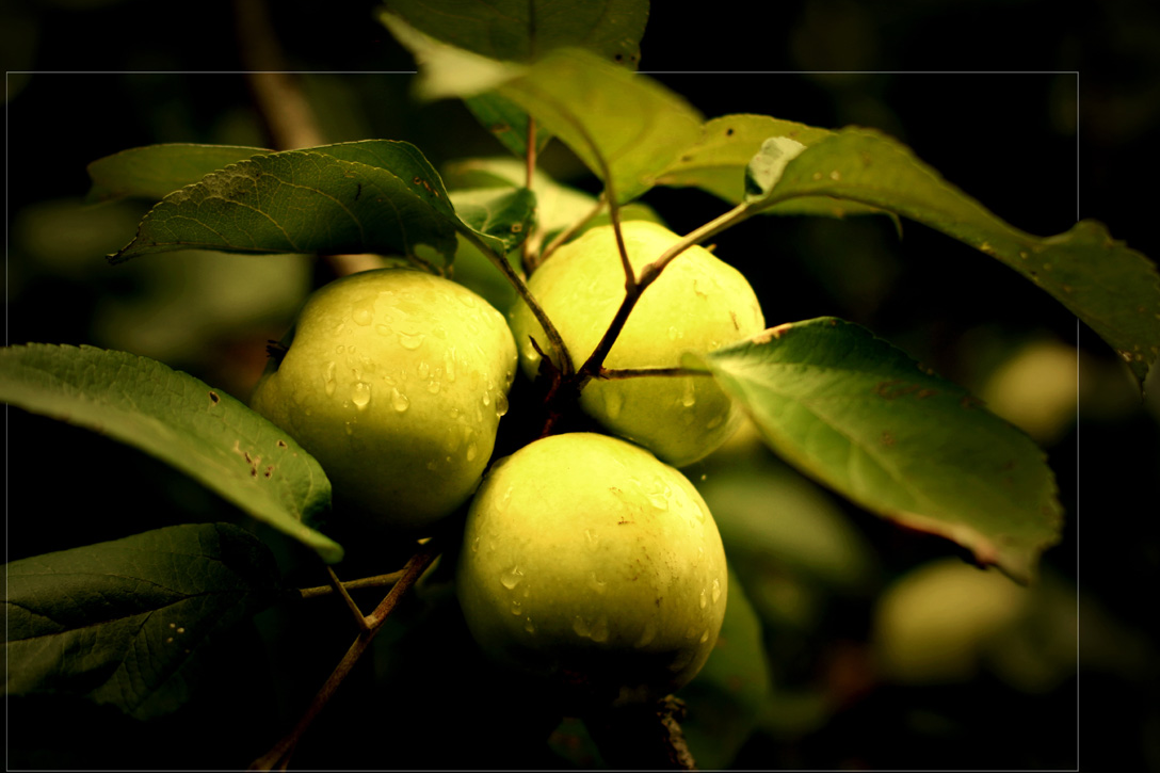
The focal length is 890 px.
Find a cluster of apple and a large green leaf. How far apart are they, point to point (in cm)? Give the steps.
Cluster of apple: pixel (556, 501), depth ≈ 20.4 cm
Large green leaf: pixel (960, 218), depth ≈ 18.6 cm
Difference across the image ≈ 10.3 cm
Depth difference = 20.4 − 18.6 = 1.8 cm
Distance = √(difference across the image² + depth difference²) = √(10.3² + 1.8²) = 10.5 cm
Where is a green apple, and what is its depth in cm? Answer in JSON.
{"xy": [593, 568], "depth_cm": 20.0}
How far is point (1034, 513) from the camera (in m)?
0.174
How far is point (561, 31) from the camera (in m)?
0.226
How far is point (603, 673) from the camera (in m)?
0.209
